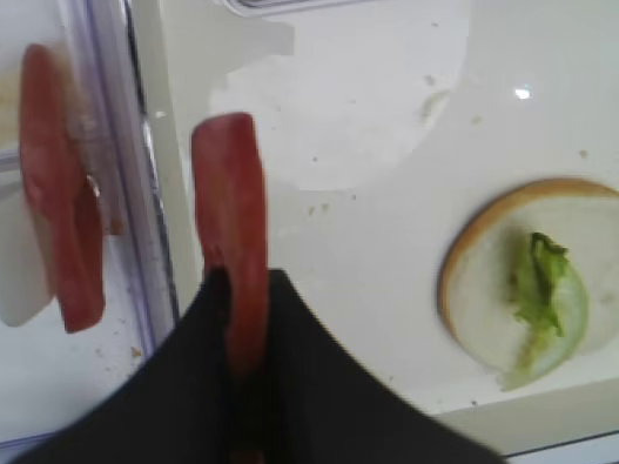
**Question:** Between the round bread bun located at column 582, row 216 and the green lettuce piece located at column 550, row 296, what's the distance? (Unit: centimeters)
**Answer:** 4.3

